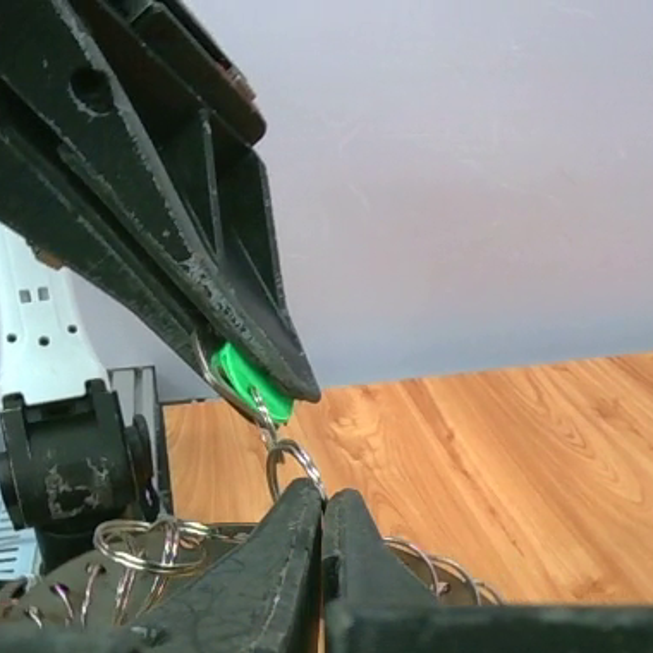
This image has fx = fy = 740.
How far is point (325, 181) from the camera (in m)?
0.719
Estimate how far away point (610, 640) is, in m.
0.034
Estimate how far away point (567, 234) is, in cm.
81.3
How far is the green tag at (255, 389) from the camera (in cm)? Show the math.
Physical size ~ 2.2 cm
Endpoints: (215, 353), (288, 418)
Size in pixels = sqrt((288 - 215)**2 + (418 - 353)**2) = 98 px
Depth = focal length * physical size / size in pixels = 740 * 2.2 / 98 = 16.6 cm
